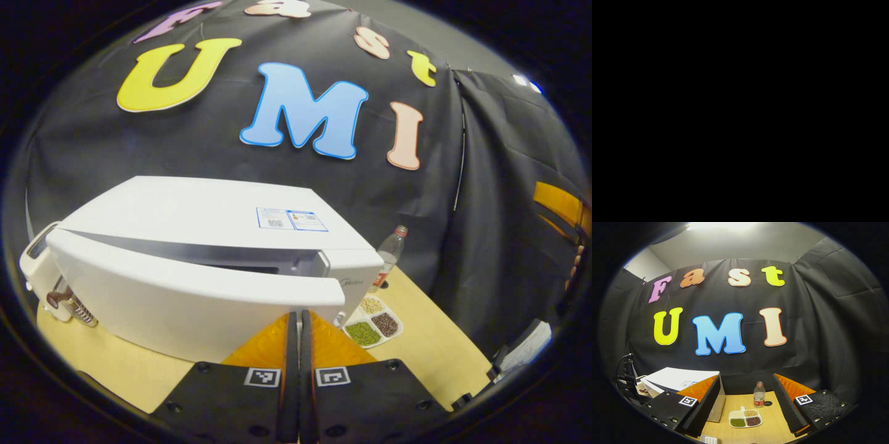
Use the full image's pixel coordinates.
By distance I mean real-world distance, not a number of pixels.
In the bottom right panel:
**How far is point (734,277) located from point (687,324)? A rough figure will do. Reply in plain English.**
The distance from point (734,277) to point (687,324) is 55 centimeters.

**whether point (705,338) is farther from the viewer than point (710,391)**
yes

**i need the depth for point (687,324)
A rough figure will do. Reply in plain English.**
From where the picture was taken, point (687,324) is about 63 centimeters away.

